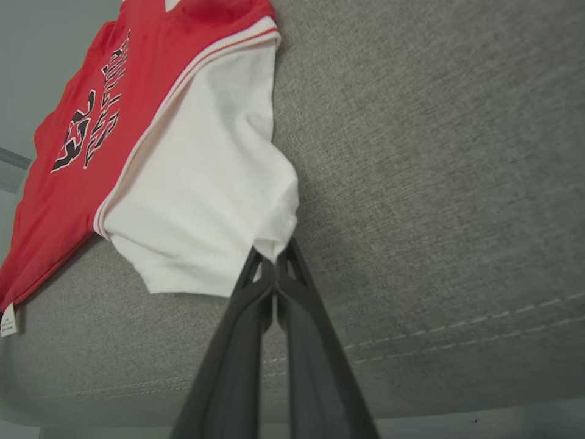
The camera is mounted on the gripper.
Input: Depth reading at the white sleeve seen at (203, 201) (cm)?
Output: Looking through the camera, the white sleeve seen at (203, 201) is about 13.5 cm away.
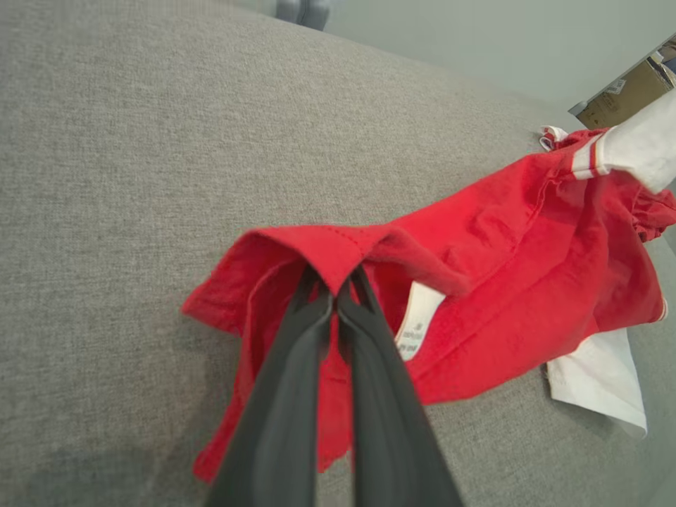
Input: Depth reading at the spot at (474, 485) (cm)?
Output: Looking through the camera, the spot at (474, 485) is about 17.6 cm away.
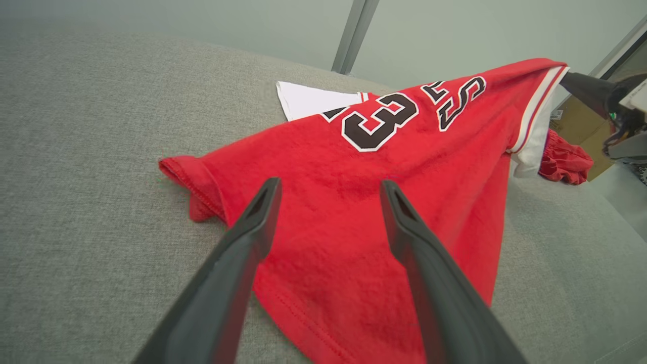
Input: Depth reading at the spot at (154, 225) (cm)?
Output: Looking through the camera, the spot at (154, 225) is about 15.0 cm away.
